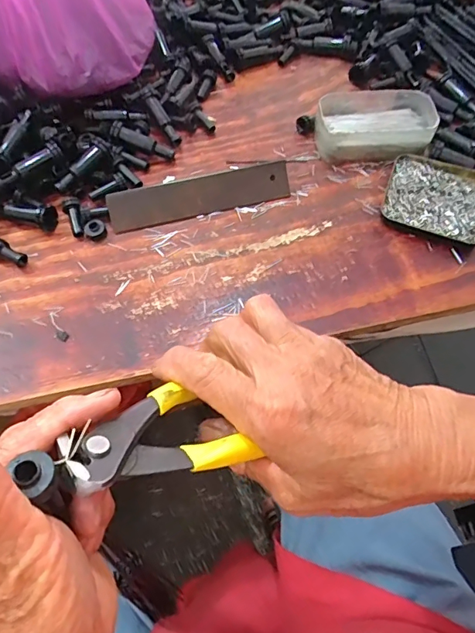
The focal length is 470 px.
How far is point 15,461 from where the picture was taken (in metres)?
0.18

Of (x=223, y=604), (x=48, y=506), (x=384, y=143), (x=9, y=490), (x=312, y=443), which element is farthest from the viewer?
(x=223, y=604)

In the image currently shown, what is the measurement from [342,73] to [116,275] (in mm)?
367

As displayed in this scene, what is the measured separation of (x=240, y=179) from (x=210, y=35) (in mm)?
229

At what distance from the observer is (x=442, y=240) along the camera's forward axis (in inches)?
16.99

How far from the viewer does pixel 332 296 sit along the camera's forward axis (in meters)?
0.41

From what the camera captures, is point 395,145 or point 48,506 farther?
point 395,145

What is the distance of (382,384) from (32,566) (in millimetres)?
172

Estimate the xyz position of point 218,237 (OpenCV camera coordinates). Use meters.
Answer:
(-0.018, -0.074, 0.441)

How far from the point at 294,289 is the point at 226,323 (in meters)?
0.18

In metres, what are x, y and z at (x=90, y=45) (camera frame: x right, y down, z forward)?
(-0.144, -0.266, 0.460)

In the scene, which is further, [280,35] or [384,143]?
[280,35]

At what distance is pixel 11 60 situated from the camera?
449mm

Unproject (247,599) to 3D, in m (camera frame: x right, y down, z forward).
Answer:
(0.011, 0.316, 0.524)

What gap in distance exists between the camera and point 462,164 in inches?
18.19

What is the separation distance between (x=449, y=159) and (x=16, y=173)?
41.1cm

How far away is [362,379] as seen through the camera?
235mm

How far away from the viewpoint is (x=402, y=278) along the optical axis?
0.42 metres

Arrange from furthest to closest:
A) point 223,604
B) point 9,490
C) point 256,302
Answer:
point 223,604 > point 256,302 > point 9,490

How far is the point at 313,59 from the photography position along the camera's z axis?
1.872 feet

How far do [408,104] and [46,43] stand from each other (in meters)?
0.37

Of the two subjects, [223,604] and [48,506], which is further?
[223,604]

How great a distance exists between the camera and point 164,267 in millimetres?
425
